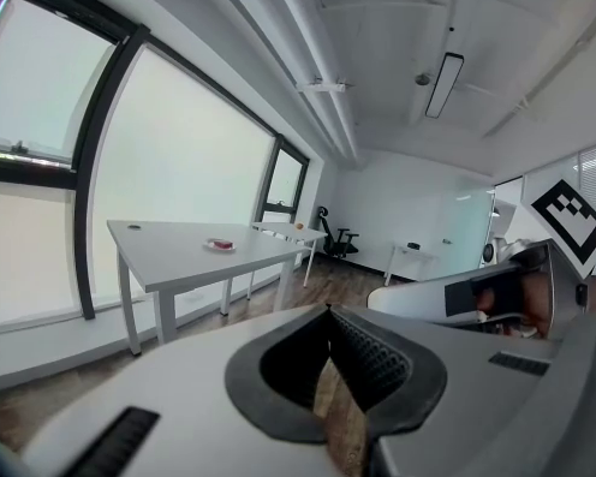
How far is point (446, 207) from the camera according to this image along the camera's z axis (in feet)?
7.95

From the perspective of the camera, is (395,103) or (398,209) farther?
(398,209)

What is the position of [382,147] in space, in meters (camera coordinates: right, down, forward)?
(1.364, -1.490, 2.509)

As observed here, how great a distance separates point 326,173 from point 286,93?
1279mm

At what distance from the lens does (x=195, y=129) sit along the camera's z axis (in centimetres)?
73.2

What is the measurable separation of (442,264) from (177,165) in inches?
142.90

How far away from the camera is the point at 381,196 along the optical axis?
2.85 metres

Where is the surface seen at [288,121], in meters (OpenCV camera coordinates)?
(-0.090, -0.846, 1.169)

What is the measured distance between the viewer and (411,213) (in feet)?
8.80

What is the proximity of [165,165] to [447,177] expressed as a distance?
3622mm

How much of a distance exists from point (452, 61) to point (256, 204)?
176.8 cm

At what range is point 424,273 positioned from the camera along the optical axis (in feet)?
8.80

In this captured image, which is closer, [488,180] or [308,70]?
[308,70]

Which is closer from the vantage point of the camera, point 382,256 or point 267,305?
point 267,305

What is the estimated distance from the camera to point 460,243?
7.809 feet

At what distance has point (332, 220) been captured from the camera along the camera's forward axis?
3.23m

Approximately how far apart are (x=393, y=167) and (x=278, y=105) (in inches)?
98.45

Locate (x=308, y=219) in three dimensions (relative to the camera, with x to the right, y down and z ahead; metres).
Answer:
(0.121, -0.233, 2.199)

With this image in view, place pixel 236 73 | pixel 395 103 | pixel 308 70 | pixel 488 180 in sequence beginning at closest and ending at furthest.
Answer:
pixel 236 73
pixel 308 70
pixel 395 103
pixel 488 180

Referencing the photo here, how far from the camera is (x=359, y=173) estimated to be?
2.95 meters

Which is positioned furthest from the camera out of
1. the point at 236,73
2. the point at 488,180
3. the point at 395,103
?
the point at 488,180

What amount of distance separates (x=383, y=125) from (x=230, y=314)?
2.66 meters

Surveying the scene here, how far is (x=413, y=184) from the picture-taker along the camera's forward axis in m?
2.60
